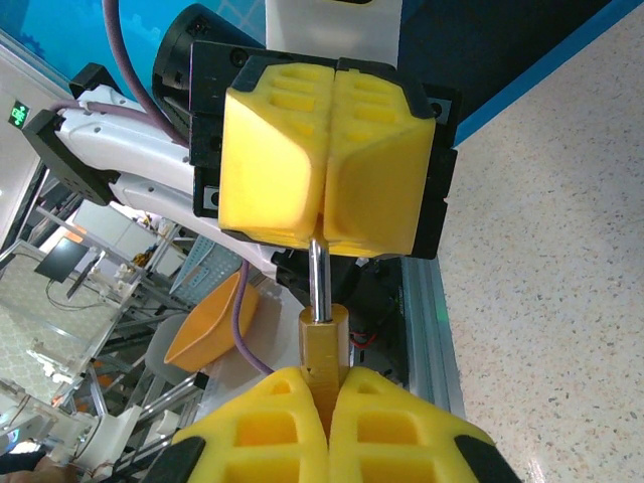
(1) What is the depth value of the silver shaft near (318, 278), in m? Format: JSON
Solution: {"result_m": 0.083}
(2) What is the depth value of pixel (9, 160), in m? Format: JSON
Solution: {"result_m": 3.408}
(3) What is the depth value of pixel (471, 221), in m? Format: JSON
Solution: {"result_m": 0.450}
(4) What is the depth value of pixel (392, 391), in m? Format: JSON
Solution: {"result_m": 0.078}
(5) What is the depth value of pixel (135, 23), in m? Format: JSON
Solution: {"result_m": 0.587}
